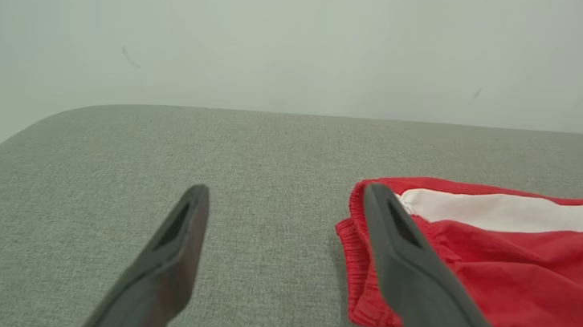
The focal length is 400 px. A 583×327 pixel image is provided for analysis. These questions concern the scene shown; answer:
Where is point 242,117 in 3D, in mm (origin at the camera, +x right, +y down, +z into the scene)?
(-55, -51, 427)

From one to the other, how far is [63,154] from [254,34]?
321mm

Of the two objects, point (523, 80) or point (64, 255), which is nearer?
point (64, 255)

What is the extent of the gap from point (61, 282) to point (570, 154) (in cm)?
45.6

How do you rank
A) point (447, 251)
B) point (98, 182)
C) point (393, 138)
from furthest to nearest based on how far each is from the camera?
point (393, 138) > point (98, 182) > point (447, 251)

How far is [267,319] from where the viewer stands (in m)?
0.201

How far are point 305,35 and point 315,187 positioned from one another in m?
0.333

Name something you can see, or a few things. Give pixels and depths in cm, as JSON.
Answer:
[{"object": "shorts", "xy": [572, 313], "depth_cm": 18.9}]

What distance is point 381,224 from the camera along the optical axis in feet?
0.288

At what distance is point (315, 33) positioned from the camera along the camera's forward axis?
1.840ft

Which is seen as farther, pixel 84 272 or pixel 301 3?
pixel 301 3

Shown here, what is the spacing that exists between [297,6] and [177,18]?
17.3 centimetres

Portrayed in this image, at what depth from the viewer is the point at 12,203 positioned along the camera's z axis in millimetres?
277

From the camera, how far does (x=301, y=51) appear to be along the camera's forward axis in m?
0.572

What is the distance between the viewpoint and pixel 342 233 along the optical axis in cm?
23.4

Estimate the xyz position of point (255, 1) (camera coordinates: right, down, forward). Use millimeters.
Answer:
(-51, -229, 542)

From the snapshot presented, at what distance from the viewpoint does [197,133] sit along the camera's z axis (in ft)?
1.247

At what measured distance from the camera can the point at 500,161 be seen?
0.361m
